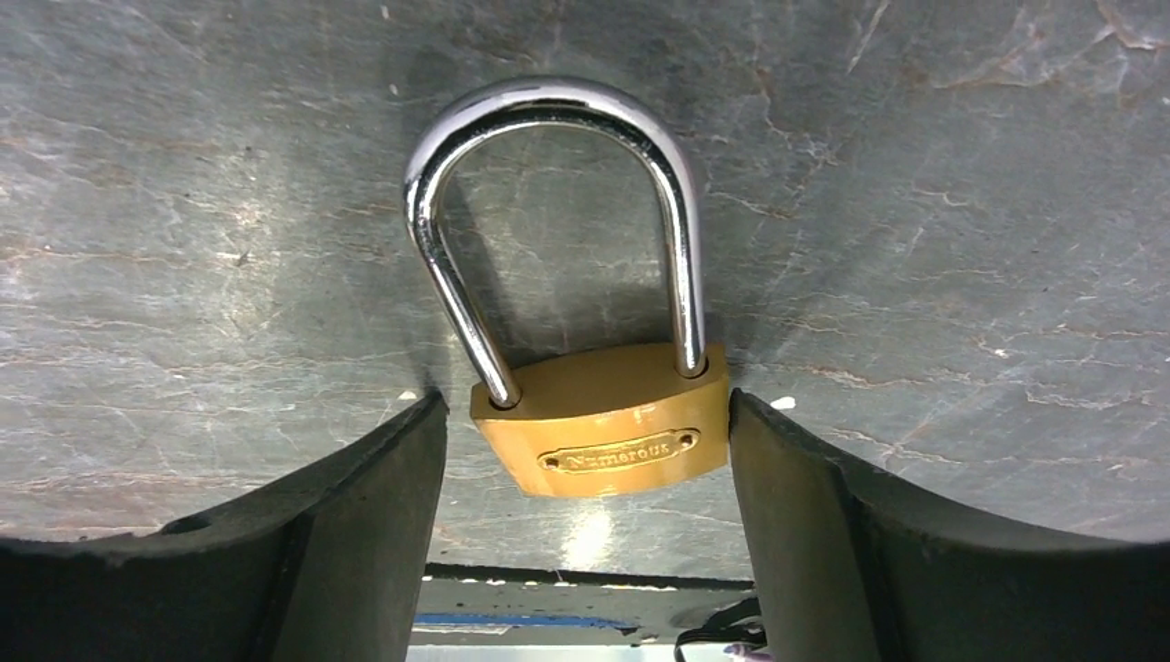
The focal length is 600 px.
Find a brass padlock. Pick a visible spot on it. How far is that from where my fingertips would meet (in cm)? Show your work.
Where the fingertips would meet: pixel (586, 407), depth ~ 14.9 cm
Brass padlock: pixel (603, 421), depth ~ 12.8 cm
Forward = object depth - fingertip depth = 12.8 - 14.9 = -2.1 cm
Right of the fingertips ~ 0.4 cm
Down from the fingertips ~ 0.0 cm
Total distance = sqrt(forward**2 + right**2 + down**2) = sqrt((-2.1)**2 + 0.4**2 + 0.0**2) = 2.1 cm
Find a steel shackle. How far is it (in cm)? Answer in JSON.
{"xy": [513, 104], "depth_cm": 8.1}
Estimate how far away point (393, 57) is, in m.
0.079
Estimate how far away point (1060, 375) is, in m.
0.162
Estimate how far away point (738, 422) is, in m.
0.135
